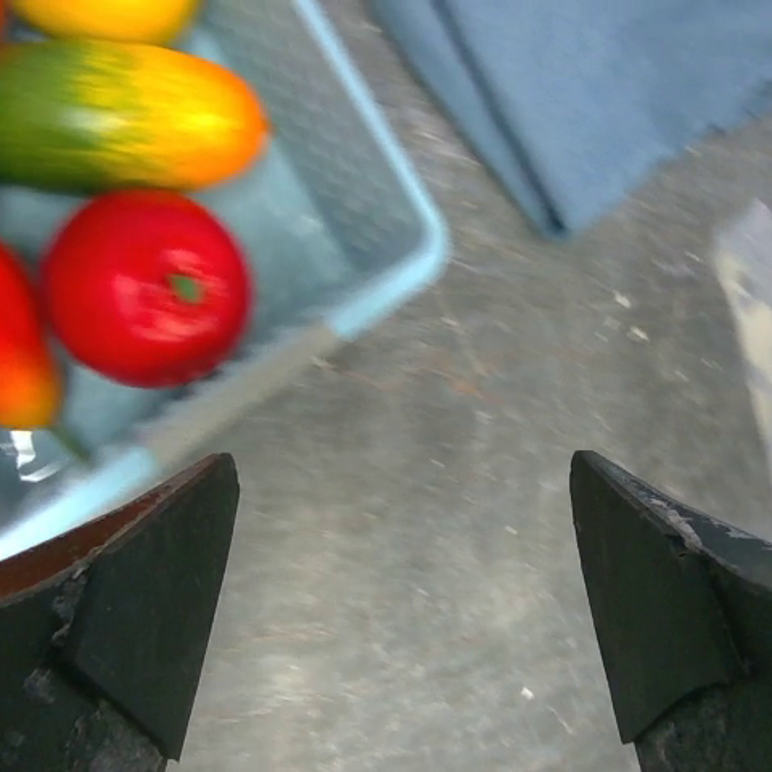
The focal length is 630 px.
(1) How broad is the red fruit at <148, 293>?
Solution: Around 7.2 centimetres, I'd say.
(2) Quick one: depth of the red fruit at <148, 293>?
Solution: About 22.2 centimetres.
